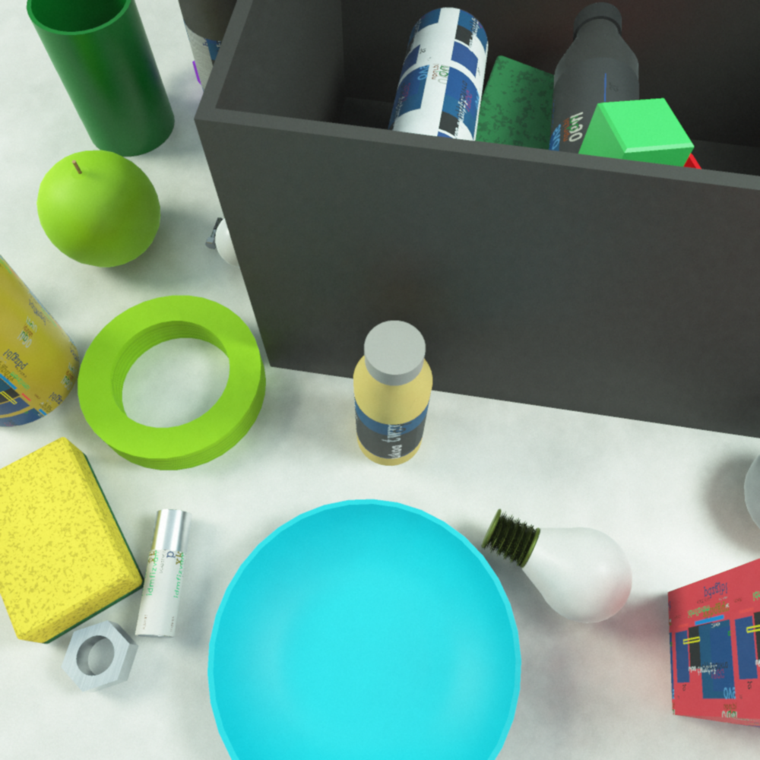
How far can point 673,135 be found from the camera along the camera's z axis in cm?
32.3

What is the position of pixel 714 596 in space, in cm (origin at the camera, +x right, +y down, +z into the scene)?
(17.0, 11.0, 34.7)

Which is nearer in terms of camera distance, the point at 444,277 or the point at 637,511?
the point at 444,277

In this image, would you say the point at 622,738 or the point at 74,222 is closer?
the point at 622,738

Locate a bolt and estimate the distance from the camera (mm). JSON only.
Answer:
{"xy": [211, 239], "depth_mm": 502}

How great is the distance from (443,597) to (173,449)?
7.23 inches

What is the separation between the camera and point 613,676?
15.22 inches

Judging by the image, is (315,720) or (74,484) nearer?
(315,720)

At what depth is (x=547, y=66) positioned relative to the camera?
51.4 centimetres

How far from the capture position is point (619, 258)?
0.304m

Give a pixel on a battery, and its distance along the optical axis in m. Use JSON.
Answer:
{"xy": [164, 574], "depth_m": 0.388}

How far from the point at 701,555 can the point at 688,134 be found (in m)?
0.337

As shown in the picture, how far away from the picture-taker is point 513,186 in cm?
27.4

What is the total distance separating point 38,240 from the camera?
510 millimetres

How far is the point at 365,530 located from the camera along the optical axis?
1.323 ft

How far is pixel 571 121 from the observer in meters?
0.386

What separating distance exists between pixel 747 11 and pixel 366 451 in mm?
383

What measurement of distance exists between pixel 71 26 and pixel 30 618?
41.1cm

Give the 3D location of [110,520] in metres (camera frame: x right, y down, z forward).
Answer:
(-0.159, 0.083, 0.403)
